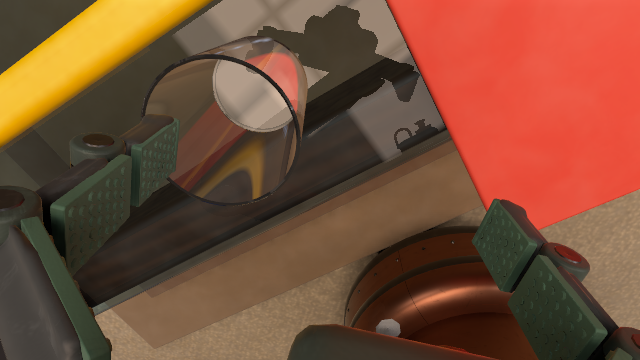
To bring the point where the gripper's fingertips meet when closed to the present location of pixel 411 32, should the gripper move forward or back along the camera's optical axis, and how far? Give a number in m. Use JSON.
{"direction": "forward", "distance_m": 0.080}

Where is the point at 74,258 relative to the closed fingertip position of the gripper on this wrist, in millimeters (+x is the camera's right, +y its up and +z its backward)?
(-73, -20, 66)

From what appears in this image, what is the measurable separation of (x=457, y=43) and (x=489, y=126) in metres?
0.064

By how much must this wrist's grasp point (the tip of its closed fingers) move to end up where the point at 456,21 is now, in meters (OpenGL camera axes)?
(0.080, 0.102, -0.076)

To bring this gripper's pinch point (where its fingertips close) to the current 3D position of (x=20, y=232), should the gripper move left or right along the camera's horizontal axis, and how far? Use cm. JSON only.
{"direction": "left", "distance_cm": 7.2}

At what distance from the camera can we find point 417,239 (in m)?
0.830

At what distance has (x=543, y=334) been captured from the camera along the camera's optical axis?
0.410ft

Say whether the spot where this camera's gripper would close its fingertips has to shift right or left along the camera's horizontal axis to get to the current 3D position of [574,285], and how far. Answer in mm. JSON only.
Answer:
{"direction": "right", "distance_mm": 74}

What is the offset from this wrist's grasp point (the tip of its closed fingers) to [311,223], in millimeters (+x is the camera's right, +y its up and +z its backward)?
(-25, -93, -683)

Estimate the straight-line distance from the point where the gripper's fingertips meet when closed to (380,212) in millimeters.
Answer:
677

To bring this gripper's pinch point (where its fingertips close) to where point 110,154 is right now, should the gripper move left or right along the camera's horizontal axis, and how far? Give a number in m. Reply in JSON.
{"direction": "left", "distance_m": 0.073}

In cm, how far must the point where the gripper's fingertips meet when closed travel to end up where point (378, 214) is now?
68.0

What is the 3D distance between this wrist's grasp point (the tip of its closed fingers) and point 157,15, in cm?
15.8

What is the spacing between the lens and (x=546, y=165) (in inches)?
11.37

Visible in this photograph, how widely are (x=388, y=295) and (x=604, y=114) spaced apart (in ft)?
1.835

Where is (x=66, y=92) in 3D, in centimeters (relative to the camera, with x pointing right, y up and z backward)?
(-17.1, 5.9, -26.3)

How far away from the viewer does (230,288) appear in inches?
37.35

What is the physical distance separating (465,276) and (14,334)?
0.727 meters

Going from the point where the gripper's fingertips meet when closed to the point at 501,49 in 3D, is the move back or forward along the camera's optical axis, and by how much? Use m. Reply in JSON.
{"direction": "forward", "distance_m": 0.082}

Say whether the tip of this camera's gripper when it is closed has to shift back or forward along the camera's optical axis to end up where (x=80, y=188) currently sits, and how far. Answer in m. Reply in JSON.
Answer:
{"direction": "back", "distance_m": 0.068}
